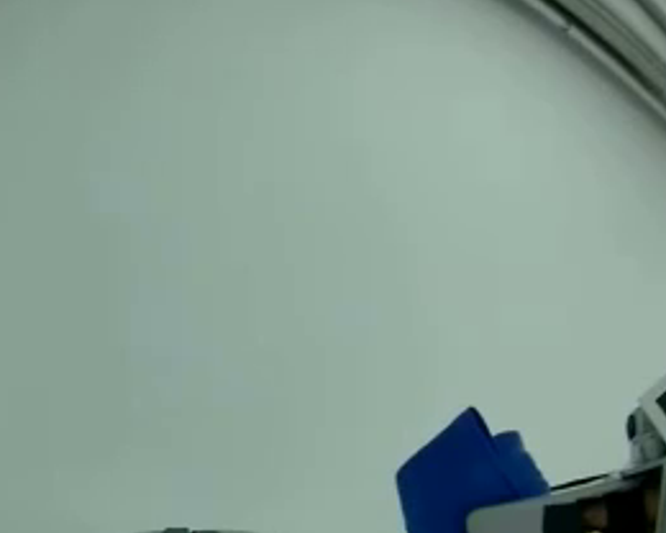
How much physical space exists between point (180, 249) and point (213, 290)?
12.9cm

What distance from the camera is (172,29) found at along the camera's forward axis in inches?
37.49

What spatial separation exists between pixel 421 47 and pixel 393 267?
762 mm

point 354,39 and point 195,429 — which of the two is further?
point 354,39

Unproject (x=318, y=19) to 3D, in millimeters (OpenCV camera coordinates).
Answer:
(3, -754, 1159)

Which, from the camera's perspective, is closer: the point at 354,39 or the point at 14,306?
the point at 14,306

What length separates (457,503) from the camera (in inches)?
9.64

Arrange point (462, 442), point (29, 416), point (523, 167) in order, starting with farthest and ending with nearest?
point (523, 167) > point (29, 416) > point (462, 442)

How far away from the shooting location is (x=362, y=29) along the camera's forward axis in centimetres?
122.2

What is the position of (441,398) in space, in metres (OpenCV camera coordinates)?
(0.344, 0.383, 1.183)

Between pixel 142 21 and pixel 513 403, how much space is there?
1627 millimetres

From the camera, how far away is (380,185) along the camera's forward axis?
1157 mm

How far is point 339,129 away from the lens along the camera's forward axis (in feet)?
3.686

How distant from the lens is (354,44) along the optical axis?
1198 millimetres

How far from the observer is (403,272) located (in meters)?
1.157

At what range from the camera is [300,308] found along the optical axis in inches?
39.57

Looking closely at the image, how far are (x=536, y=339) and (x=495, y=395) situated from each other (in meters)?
0.265

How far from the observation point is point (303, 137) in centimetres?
107.0

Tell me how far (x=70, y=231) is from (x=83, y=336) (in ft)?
0.846

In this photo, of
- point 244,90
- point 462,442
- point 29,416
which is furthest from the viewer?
point 244,90

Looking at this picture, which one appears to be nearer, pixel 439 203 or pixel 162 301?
pixel 162 301

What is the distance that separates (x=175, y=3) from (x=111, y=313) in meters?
0.892

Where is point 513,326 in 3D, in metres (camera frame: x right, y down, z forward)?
(0.611, 0.181, 1.343)
